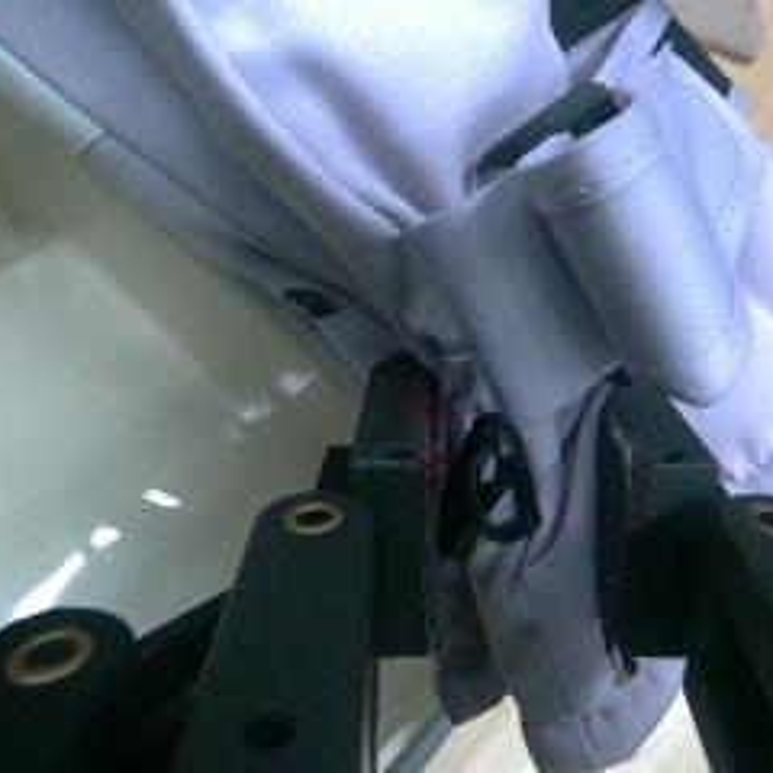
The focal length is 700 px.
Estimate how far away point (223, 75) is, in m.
0.08
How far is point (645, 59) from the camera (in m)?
0.09
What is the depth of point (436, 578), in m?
0.09
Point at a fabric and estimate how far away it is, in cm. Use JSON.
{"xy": [658, 256], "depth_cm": 6.9}
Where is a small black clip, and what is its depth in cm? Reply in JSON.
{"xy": [487, 468], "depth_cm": 9.0}
